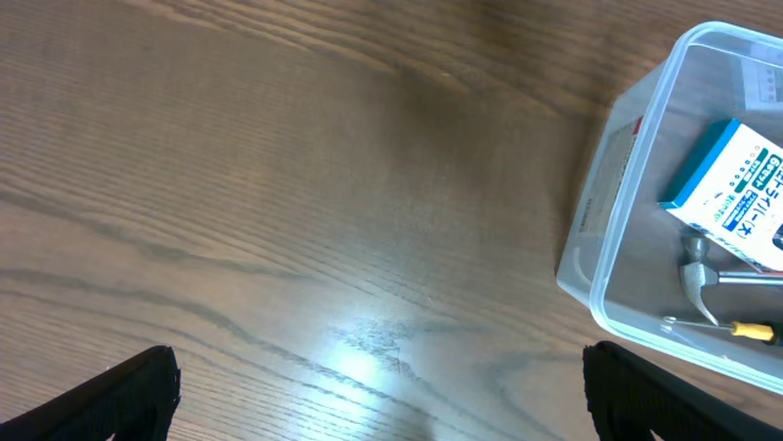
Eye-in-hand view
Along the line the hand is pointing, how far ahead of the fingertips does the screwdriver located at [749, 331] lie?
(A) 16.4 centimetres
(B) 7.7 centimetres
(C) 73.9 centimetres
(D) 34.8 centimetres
(A) 16.4 centimetres
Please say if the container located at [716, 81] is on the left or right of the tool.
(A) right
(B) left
(A) right
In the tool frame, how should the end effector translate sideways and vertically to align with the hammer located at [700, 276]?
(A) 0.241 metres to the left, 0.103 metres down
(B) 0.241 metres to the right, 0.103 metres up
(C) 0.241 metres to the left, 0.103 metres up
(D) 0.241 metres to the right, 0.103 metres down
(D) 0.241 metres to the right, 0.103 metres down
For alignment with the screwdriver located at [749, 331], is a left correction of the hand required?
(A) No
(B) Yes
(A) No
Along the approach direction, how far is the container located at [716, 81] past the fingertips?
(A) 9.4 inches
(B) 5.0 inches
(A) 9.4 inches
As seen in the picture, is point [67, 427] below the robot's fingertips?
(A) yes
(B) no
(A) yes
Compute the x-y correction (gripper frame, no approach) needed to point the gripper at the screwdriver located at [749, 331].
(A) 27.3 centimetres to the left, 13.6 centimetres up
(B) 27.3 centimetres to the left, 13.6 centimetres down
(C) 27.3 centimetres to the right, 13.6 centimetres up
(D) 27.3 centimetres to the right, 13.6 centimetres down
(D) 27.3 centimetres to the right, 13.6 centimetres down
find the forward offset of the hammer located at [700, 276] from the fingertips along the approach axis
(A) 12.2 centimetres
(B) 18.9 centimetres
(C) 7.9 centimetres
(B) 18.9 centimetres
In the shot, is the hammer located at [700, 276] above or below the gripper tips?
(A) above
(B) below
(A) above
